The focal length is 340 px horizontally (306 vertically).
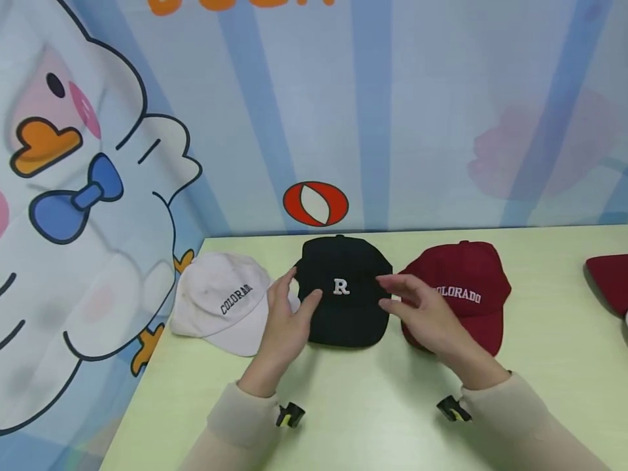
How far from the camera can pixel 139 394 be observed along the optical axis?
547 millimetres

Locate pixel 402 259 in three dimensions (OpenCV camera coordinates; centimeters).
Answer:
(20.5, 6.0, 77.6)

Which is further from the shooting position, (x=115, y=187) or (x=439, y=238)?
(x=439, y=238)

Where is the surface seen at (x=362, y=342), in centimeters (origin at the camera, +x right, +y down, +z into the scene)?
(8.3, 20.1, 57.4)

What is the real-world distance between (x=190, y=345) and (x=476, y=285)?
504 millimetres

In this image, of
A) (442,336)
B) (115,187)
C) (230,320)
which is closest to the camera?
(442,336)

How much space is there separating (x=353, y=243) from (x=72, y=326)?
1.454 feet

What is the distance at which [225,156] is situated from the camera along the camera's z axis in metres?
0.66

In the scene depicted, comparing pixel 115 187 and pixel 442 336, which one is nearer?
pixel 442 336

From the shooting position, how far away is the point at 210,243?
0.81 meters

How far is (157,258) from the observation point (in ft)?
2.02

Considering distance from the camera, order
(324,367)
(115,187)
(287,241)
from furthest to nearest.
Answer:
(287,241), (324,367), (115,187)

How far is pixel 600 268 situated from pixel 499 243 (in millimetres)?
167

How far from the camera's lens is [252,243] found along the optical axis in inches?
31.40

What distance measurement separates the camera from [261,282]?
2.158ft

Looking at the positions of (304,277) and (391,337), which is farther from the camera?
(304,277)

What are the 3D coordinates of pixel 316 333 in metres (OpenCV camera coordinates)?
(0.005, 0.187, 0.582)

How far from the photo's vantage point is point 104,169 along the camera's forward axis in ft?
1.57

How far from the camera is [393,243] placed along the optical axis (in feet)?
2.73

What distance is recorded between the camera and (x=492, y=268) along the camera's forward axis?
56.0 centimetres

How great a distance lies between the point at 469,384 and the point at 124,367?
1.650ft

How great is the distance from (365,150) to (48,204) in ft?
1.56

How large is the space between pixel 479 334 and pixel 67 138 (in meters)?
0.65
